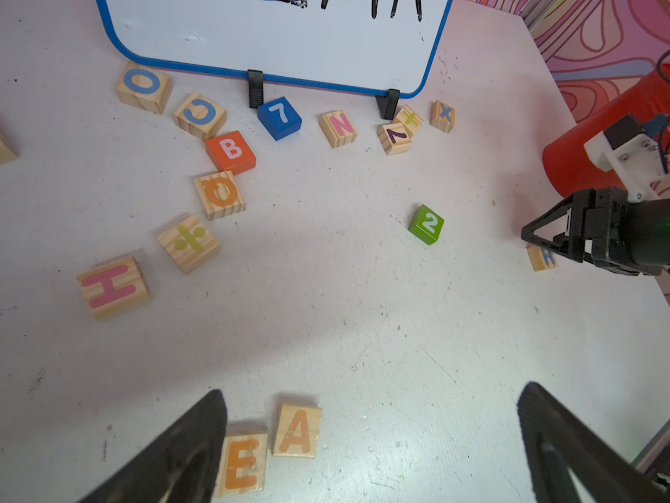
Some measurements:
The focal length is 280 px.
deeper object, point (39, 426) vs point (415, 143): point (415, 143)
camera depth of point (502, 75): 45.6 centimeters
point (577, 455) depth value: 6.0 centimeters
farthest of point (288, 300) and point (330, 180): point (330, 180)
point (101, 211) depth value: 21.7 centimeters
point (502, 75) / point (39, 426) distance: 65.4 centimeters
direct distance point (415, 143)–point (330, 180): 13.1 centimeters
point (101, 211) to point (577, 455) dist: 28.0 centimeters
